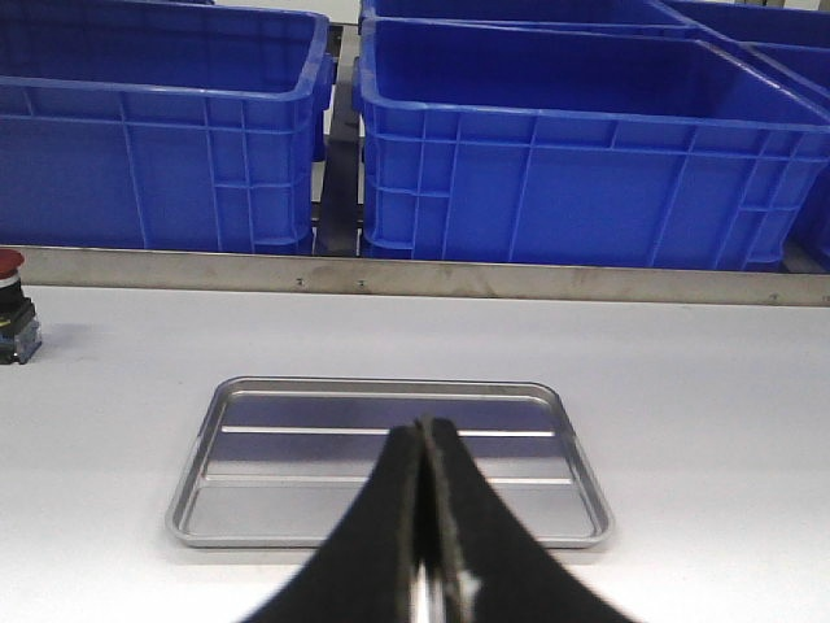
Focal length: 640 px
the tray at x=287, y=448 distance along gripper axis: 24cm
lateral move to align with the tray: left: 8cm
